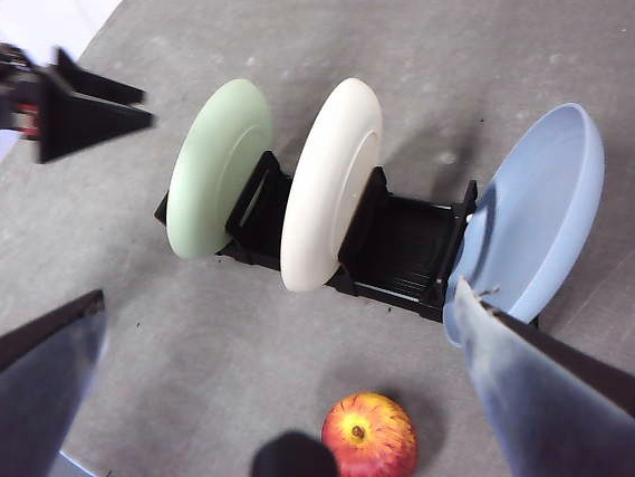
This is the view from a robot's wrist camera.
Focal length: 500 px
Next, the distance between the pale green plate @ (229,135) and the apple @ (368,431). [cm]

~28.1 cm

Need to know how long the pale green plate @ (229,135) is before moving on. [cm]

Roughly 18.5 cm at its longest.

